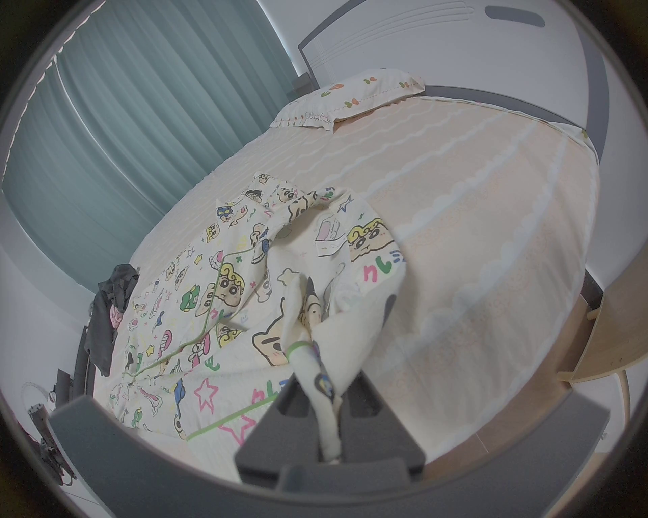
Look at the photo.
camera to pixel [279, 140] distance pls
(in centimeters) 58.0 centimeters.
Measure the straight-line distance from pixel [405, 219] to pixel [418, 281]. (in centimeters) It comes to 6.7 centimeters.
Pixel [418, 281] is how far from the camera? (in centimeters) It's about 11.9 centimeters away.
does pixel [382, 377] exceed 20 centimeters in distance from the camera No.
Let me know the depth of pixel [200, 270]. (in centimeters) Close to 26.0 centimeters.
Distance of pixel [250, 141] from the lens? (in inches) Somewhere near 49.7 inches.
